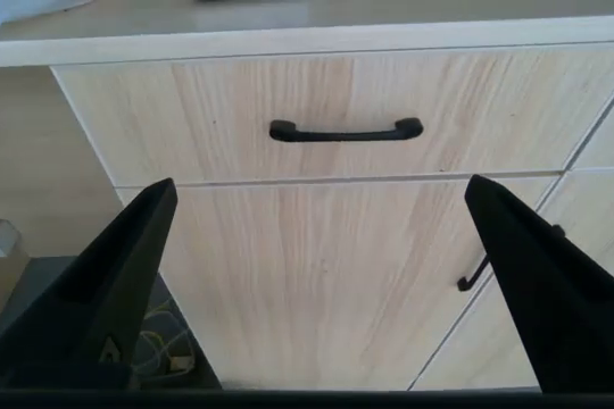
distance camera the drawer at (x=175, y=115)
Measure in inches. About 12.6 in.
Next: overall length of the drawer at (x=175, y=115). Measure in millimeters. About 483 mm.
